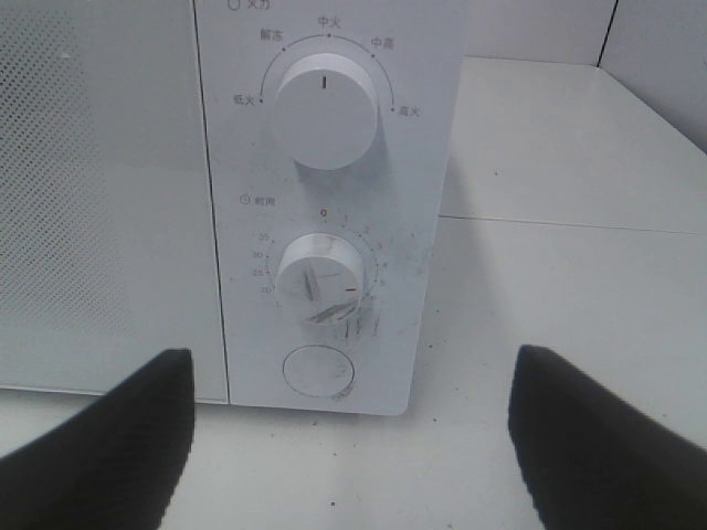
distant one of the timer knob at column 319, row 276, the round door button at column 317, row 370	The round door button.
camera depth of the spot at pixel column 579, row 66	105 centimeters.
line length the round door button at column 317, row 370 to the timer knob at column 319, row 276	7 centimeters.
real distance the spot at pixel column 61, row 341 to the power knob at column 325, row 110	19 centimeters.
